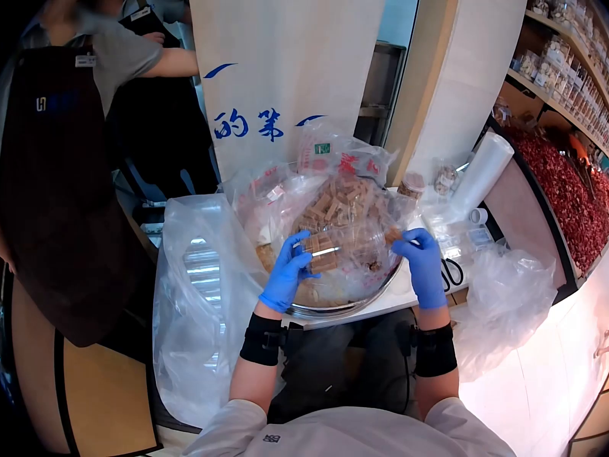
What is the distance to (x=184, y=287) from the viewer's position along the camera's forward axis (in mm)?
412

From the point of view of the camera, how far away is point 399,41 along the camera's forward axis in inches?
20.65

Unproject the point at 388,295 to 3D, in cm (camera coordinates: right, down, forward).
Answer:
(21.0, 16.9, 54.3)

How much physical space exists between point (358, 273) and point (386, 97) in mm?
612

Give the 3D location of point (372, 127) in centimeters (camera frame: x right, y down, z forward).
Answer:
(25.5, -38.7, 80.6)

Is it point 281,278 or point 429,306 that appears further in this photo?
point 281,278

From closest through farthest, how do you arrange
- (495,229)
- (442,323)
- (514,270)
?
(442,323), (514,270), (495,229)

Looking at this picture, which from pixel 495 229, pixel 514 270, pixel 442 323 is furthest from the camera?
pixel 495 229

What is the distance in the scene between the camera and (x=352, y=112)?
2.259 ft

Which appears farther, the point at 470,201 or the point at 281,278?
the point at 470,201

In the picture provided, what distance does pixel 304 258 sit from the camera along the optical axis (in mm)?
404

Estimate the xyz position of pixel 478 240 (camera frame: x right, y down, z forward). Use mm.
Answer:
(575, 43, 616)

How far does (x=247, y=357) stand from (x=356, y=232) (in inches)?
14.50

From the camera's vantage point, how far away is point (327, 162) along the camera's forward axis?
0.681 metres

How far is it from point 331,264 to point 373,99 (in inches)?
26.38

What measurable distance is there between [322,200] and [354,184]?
0.097 m

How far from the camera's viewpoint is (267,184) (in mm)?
675

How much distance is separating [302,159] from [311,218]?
197 millimetres

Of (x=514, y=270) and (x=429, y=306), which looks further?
(x=514, y=270)

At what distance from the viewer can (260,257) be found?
611mm

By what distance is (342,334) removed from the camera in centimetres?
56.2

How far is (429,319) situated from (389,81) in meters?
0.740

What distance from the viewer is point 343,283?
563mm
